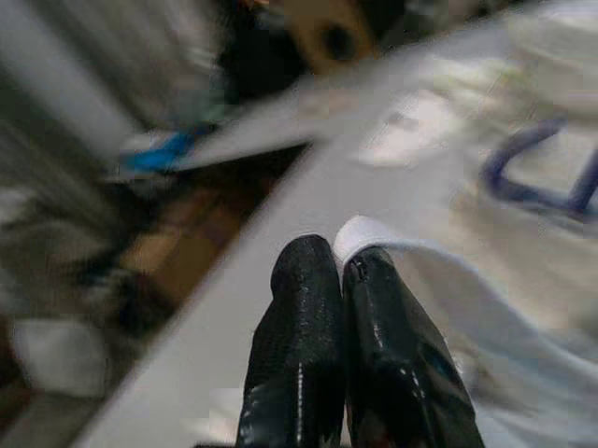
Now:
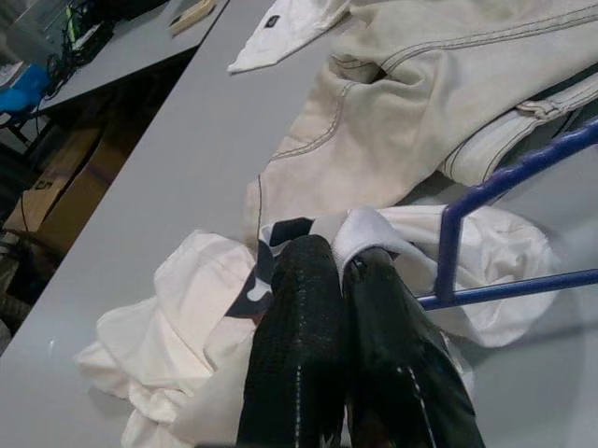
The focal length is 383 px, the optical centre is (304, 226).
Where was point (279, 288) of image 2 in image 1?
on the gripper
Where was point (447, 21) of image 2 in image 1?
out of view
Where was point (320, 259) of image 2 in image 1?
on the gripper
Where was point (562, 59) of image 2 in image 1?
out of view
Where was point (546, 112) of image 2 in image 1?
out of view
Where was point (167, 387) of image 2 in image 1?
out of view
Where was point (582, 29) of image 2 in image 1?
out of view
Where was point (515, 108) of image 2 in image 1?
out of view
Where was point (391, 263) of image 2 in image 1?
on the gripper
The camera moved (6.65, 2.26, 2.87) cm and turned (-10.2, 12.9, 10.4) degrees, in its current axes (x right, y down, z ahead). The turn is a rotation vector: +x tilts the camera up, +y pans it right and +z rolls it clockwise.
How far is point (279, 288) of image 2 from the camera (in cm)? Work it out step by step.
Same point in image 1: it moves with the camera, so can't triangulate
Estimated depth: about 7.5 cm
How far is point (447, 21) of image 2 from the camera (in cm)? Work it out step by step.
Same point in image 1: out of view, so can't triangulate
Estimated depth: about 30.3 cm
